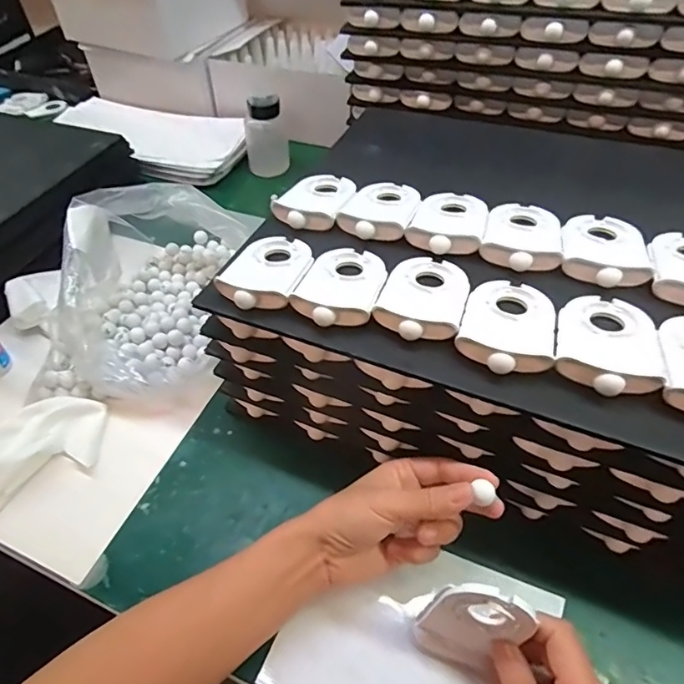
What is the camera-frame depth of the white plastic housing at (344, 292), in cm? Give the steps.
Edges: (292, 291), (380, 291)
True size parallel to the image plane ≈ 6.5 cm
Size in pixels = 380 − 292 = 88 px
Focal length ≈ 510 px
Depth = focal length × true size ÷ size in pixels = 510 × 6.5 ÷ 88 = 37.7 cm
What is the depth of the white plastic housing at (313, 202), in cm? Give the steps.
Edges: (271, 200), (348, 200)
True size parallel to the image plane ≈ 6.9 cm
Size in pixels = 348 − 271 = 77 px
Depth = focal length × true size ÷ size in pixels = 510 × 6.9 ÷ 77 = 45.7 cm
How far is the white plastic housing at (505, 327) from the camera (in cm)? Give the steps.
Edges: (454, 338), (554, 337)
True size parallel to the image plane ≈ 6.7 cm
Size in pixels = √((554 − 454)² + (338 − 337)²) = 100 px
Depth = focal length × true size ÷ size in pixels = 510 × 6.7 ÷ 100 = 34.2 cm
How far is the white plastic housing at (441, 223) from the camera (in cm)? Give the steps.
Edges: (405, 229), (485, 229)
True size parallel to the image plane ≈ 6.5 cm
Size in pixels = 485 − 405 = 80 px
Depth = focal length × true size ÷ size in pixels = 510 × 6.5 ÷ 80 = 41.4 cm
